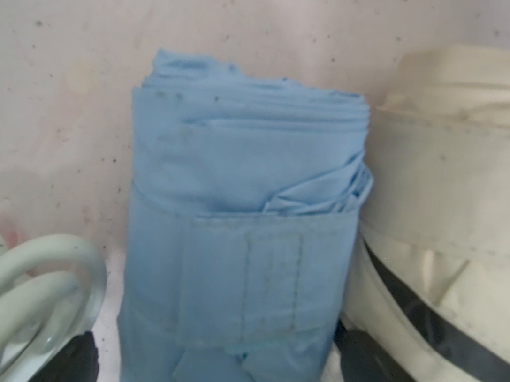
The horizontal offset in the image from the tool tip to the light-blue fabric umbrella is 7 millimetres to the right.
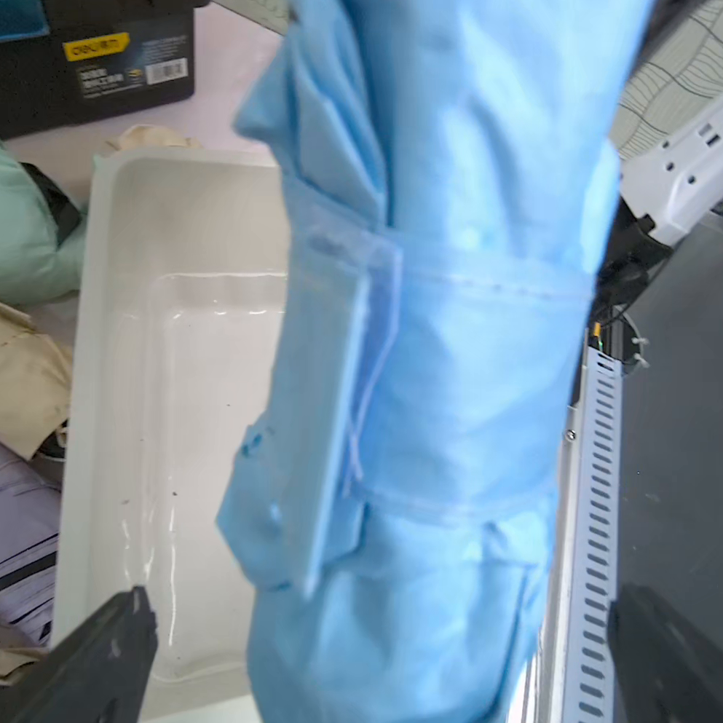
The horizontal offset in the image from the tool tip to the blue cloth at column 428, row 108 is 5 millimetres to the right.
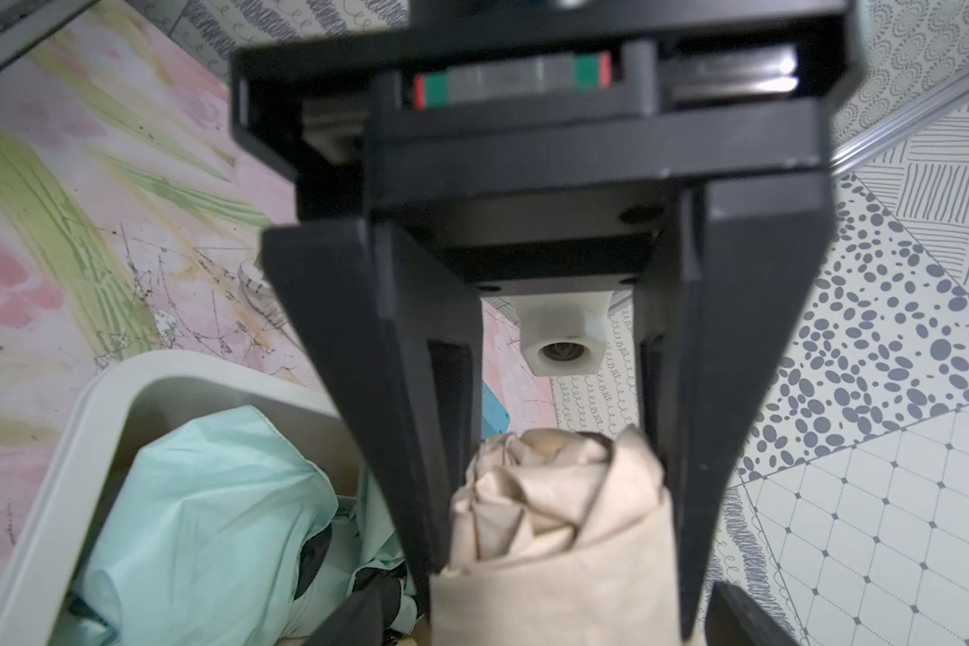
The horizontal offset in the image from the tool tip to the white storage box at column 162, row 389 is 154 millimetres to the left.
